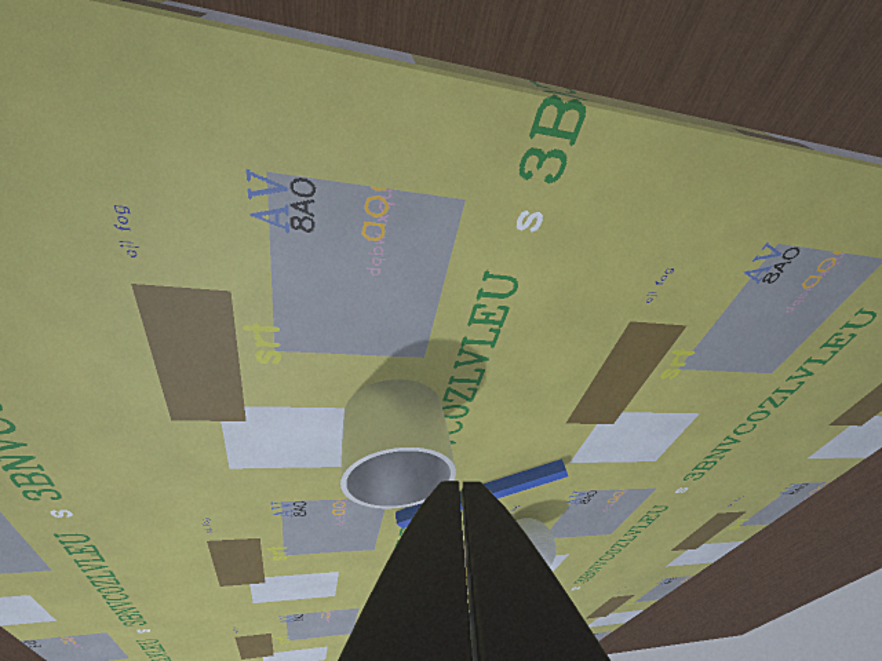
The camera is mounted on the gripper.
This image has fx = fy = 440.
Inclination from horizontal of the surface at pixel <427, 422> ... 89°
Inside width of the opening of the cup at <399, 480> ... 8 centimetres
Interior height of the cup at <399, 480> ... 6 centimetres
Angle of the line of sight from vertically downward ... 43°
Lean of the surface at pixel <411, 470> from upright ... 1°
